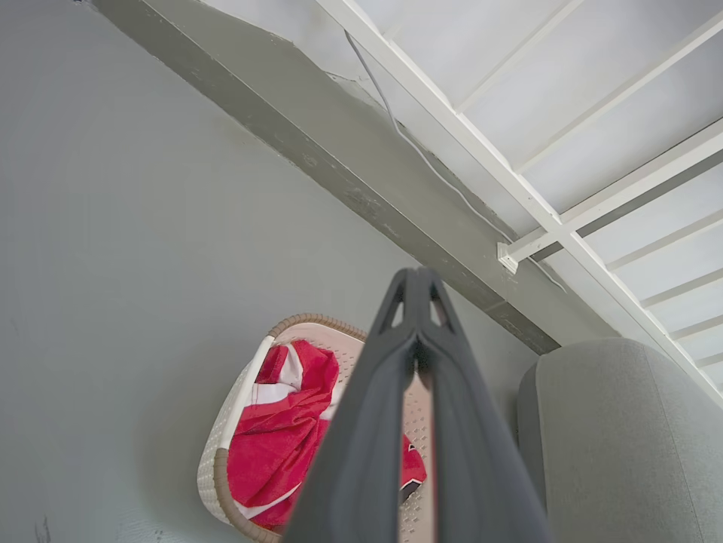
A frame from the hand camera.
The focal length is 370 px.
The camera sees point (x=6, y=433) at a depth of 14.2 inches.
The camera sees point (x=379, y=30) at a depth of 26.4 inches.
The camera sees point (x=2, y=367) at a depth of 15.0 inches.
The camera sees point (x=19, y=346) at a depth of 15.5 inches.
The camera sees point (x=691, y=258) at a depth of 35.4 inches.
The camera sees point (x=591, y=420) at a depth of 23.2 inches.
